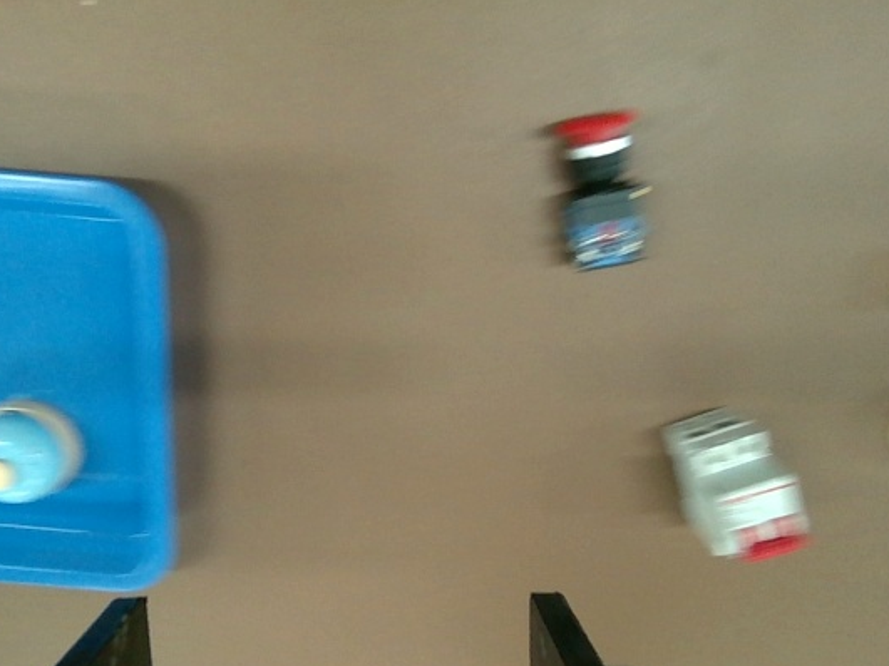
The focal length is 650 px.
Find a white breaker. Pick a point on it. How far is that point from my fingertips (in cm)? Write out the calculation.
Where the fingertips would meet: pixel (339, 606), depth ~ 16.4 cm
White breaker: pixel (734, 491), depth ~ 35.7 cm
Forward = object depth - fingertip depth = 35.7 - 16.4 = 19.3 cm
Right of the fingertips ~ 20.6 cm
Down from the fingertips ~ 0.7 cm
Total distance = sqrt(forward**2 + right**2 + down**2) = sqrt(19.3**2 + 20.6**2 + 0.7**2) = 28.2 cm
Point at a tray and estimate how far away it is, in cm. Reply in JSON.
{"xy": [10, 335], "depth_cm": 39.5}
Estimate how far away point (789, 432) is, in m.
0.414
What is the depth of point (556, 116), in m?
0.351
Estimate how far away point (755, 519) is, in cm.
35.9
